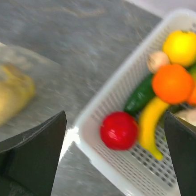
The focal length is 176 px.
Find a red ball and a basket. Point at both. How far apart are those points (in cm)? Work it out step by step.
Red ball: at (118, 130), depth ~ 31.2 cm
Basket: at (109, 163), depth ~ 27.9 cm
Gap across the image ~ 4.9 cm
Depth gap = 31.2 - 27.9 = 3.3 cm
Straight-line distance = sqrt(gap across the image**2 + depth gap**2) = sqrt(4.9**2 + 3.3**2) = 5.9 cm
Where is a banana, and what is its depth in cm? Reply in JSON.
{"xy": [151, 121], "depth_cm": 35.5}
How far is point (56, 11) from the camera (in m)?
0.493
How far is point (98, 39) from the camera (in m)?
0.463
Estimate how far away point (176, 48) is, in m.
0.349
